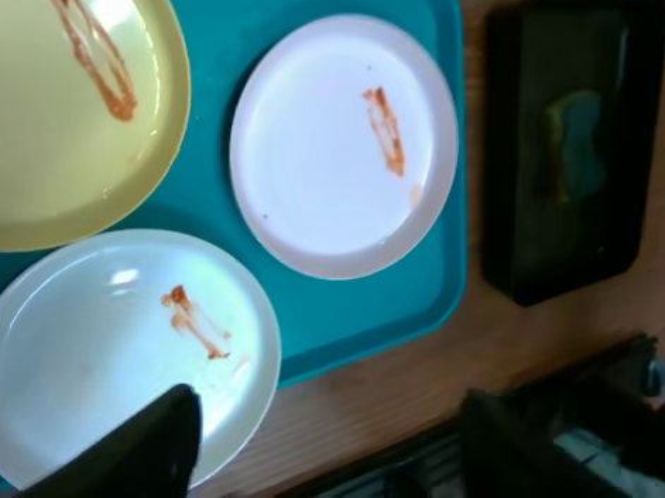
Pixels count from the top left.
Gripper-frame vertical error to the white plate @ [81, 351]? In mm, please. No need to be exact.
down by 120 mm
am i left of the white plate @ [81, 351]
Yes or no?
no
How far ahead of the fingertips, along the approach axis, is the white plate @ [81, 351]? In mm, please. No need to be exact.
164 mm
